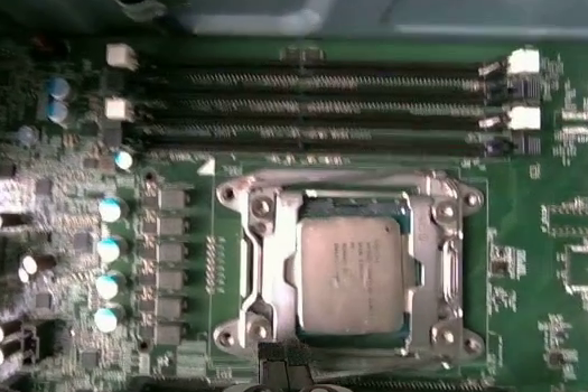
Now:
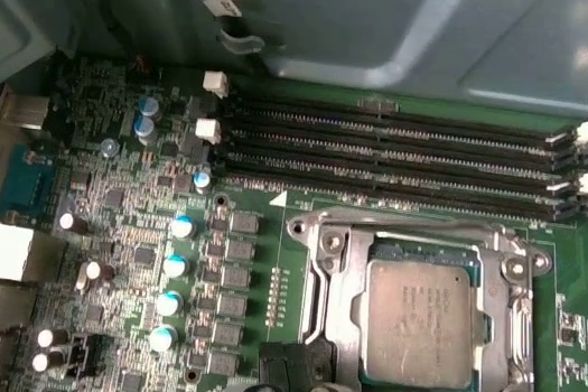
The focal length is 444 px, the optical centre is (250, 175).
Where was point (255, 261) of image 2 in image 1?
[190, 233]
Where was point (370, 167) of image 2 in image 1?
[297, 122]
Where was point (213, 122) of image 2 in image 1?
[122, 102]
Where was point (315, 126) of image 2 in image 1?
[236, 85]
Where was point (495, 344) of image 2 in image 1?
[426, 286]
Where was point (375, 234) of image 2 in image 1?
[304, 194]
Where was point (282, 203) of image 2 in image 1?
[211, 171]
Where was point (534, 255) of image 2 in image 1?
[466, 195]
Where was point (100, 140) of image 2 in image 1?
[17, 128]
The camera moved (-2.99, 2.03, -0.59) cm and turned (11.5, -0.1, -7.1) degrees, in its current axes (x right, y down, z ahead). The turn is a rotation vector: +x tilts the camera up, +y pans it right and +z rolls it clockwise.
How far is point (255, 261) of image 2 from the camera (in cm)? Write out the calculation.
Same point in image 1: (190, 233)
Lens distortion: small
Corrected for the turn = (190, 233) rotated by (-11.5, 0.1, 7.1) degrees = (175, 319)
Shift in x = 175 - 255 = -80 px
Pixels from centre = 175 - 250 = -75 px
Depth = (focal length * move right - pixels from centre * move ahead) / shift = (444 * (-2.99) - (-75) * (-0.59)) / (-80) = (-1327.56 - 44.25) / (-80) = -1371.81 / (-80) = 17.1 cm
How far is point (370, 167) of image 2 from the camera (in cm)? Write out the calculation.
Same point in image 1: (297, 122)
Lens distortion: small
Corrected for the turn = (297, 122) rotated by (-11.5, 0.1, 7.1) degrees = (298, 217)
Shift in x = 298 - 370 = -72 px
Pixels from centre = 298 - 250 = 48 px
Depth = (focal length * move right - pixels from centre * move ahead) / shift = (444 * (-2.99) - 48 * (-0.59)) / (-72) = (-1327.56 - (-28.32)) / (-72) = -1299.24 / (-72) = 18.0 cm
